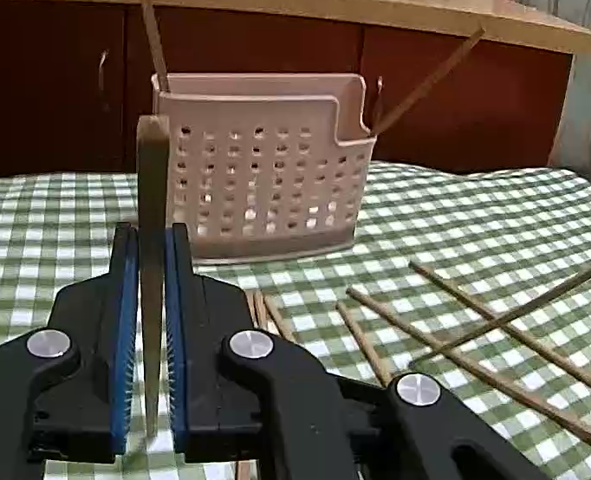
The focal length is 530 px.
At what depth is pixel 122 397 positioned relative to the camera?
7.2cm

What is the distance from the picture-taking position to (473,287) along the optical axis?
1.518 feet

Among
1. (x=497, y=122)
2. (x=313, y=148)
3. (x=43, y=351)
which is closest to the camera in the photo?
(x=43, y=351)

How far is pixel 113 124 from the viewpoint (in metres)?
0.833

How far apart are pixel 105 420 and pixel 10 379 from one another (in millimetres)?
14

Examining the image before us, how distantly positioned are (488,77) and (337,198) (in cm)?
47.1

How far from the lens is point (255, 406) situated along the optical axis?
0.248 ft

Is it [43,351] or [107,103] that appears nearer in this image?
[43,351]

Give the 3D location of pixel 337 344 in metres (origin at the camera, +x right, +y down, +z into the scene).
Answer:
(0.032, 0.076, 0.383)

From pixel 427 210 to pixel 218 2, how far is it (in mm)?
425

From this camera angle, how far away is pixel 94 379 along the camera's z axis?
73mm

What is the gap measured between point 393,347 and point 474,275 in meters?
0.137

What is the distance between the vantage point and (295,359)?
81mm

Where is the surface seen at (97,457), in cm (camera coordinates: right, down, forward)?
(-2.4, 3.1, 6.6)

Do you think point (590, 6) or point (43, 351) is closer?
point (43, 351)

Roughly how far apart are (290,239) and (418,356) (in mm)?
153

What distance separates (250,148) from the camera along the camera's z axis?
0.398m

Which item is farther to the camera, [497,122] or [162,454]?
[497,122]

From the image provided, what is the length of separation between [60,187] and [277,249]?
0.796 ft

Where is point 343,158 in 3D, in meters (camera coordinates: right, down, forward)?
(0.040, -0.066, 0.440)

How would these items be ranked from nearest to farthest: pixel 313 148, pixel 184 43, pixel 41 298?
pixel 41 298
pixel 313 148
pixel 184 43

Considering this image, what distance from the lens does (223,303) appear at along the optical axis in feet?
0.319

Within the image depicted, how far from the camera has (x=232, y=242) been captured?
0.441 m
